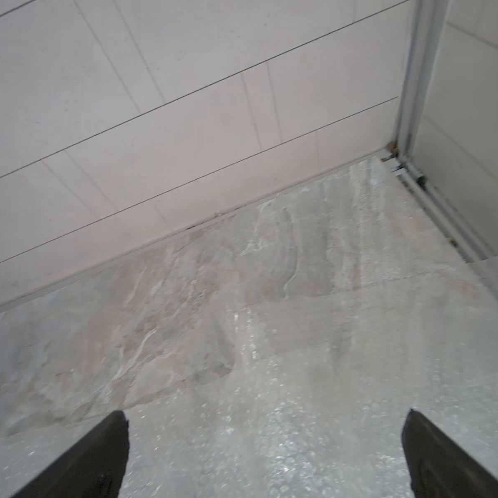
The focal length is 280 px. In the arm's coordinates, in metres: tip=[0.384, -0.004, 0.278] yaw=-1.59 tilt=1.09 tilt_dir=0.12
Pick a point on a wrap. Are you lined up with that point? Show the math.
Wrap: pixel (306, 431)
Going straight down, the gripper lands at: (328, 450)
Offset right in the picture ≈ -0.023 m
Offset up in the picture ≈ 0.017 m
Picture right, in the arm's axes = (cos(yaw), sin(yaw)) = (cos(-1.59), sin(-1.59)) = (-0.019, -1.000)
Picture up, in the arm's axes = (-sin(yaw), cos(yaw)) = (1.000, -0.019)
Move = offset right × picture right + offset up × picture up = -0.023 × (-0.019, -1.000) + 0.017 × (1.000, -0.019) = (0.017, 0.023) m
Goal = tip + move = (0.384, -0.004) + (0.017, 0.023) = (0.401, 0.019) m
Length of the move = √(0.017² + 0.023²) = 0.029 m
Lined up (within 0.02 m)? 0.029 ≥ 0.02, so no
